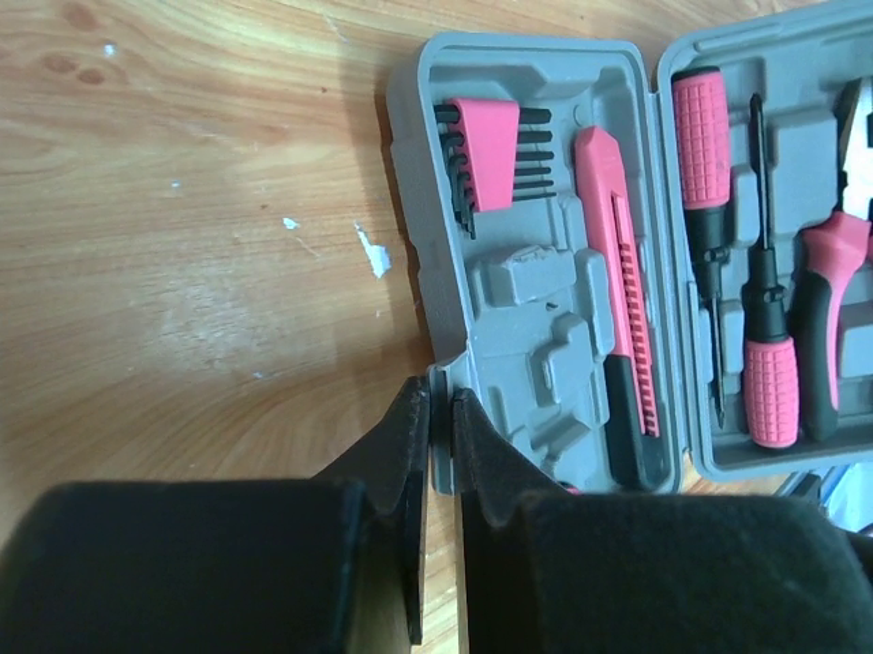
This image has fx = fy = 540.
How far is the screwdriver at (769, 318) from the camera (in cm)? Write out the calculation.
True size ≈ 13.5 cm
Endpoints: (767, 151), (772, 447)
Size in pixels = √((772 − 767)² + (447 − 151)²) = 296 px
Distance = focal length × true size / size in pixels = 540 × 13.5 / 296 = 24.6 cm
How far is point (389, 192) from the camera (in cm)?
15.9
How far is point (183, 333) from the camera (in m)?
0.122
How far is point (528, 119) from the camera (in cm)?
18.4
